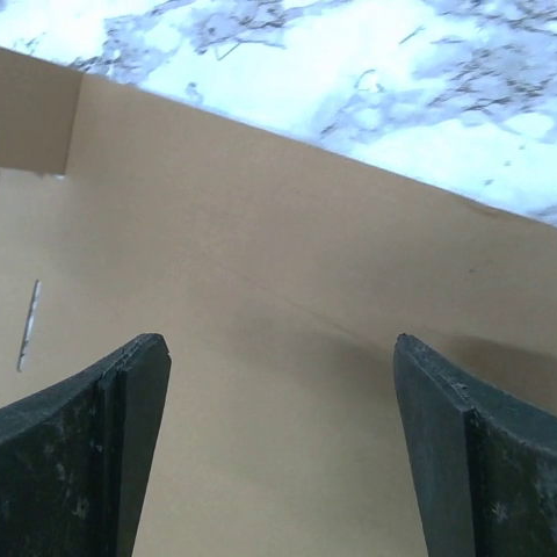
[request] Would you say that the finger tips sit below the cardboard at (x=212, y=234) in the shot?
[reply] Yes.
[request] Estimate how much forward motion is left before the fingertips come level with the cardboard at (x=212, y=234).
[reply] It's 76 mm.
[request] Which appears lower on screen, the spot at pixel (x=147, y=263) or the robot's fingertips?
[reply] The robot's fingertips are lower in the picture.
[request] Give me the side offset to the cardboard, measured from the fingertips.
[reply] Around 31 mm left.
